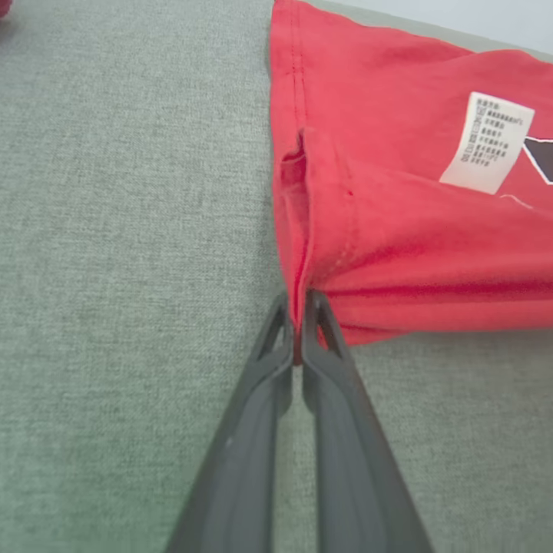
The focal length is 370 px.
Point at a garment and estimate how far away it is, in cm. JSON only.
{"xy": [434, 256], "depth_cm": 12.9}
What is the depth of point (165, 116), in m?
0.166
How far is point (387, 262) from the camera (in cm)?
12.5
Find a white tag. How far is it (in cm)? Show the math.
Location: (498, 120)
Edge pixels: (471, 188), (504, 100)
Size in the image = √((504 − 471)² + (188 − 100)²) = 94 px
Real size ≈ 3.3 cm
Distance from the camera = focal length × real size / size in the image = 370 × 3.3 / 94 = 13.0 cm
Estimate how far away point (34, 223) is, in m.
0.127
